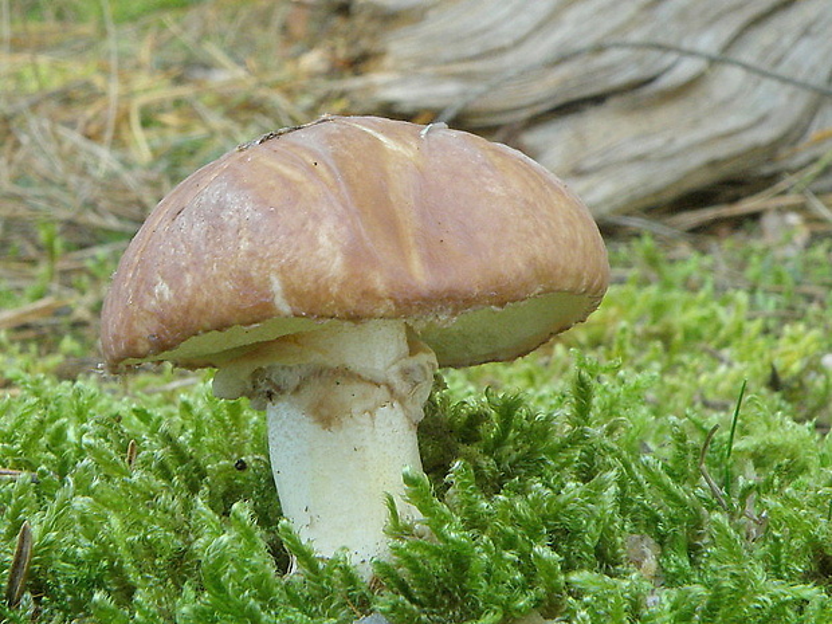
**Do you know how wide the mushroom at (x=350, y=294) is? Report lengths in m. Tell me briefly.**
Somewhere near 0.079 metres.

**Which is further into the scene, the mushroom at (x=350, y=294) or the mushroom stem? Answer in a sentence.**
The mushroom stem is the farther one.

